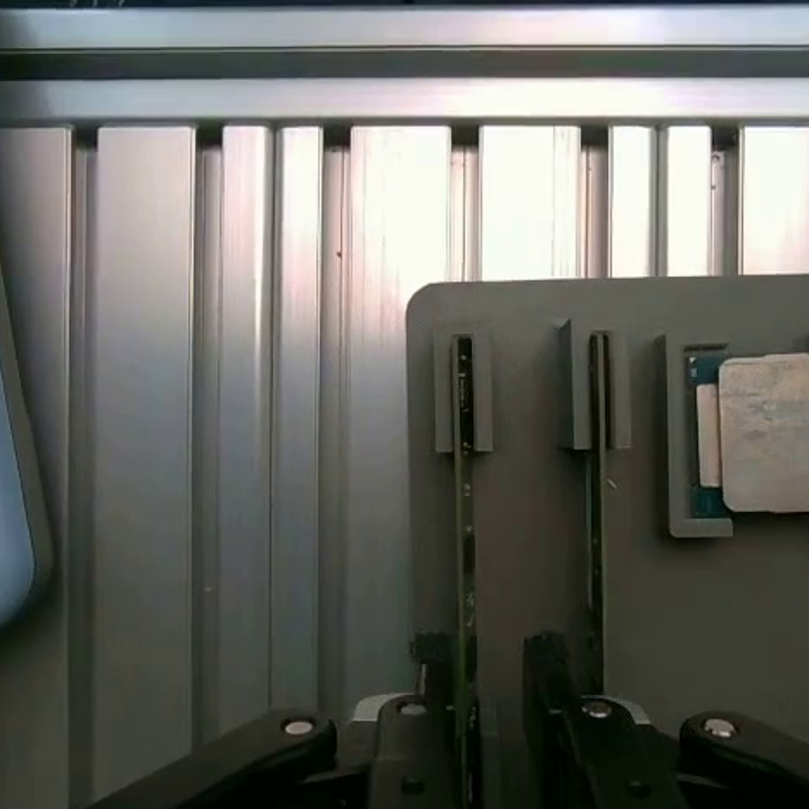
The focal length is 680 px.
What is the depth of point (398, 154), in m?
0.21
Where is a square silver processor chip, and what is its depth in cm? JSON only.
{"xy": [787, 434], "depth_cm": 18.6}
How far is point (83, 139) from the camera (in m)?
0.21
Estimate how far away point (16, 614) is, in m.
0.18
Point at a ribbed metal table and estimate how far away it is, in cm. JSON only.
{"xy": [235, 434], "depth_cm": 21.1}
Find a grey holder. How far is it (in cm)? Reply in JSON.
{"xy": [756, 657], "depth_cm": 19.9}
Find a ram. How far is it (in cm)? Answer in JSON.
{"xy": [462, 517], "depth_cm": 17.9}
